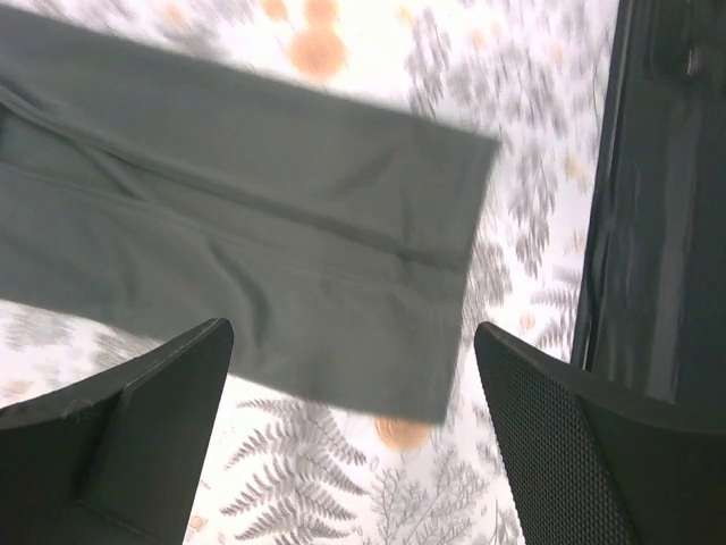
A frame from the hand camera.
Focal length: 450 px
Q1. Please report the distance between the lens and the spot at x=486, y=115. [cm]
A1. 35.4 centimeters

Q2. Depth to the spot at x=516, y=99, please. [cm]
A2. 35.7 centimeters

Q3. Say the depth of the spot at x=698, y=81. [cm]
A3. 36.4 centimeters

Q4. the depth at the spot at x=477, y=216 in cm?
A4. 34.2 centimeters

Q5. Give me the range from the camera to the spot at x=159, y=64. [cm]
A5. 34.9 centimeters

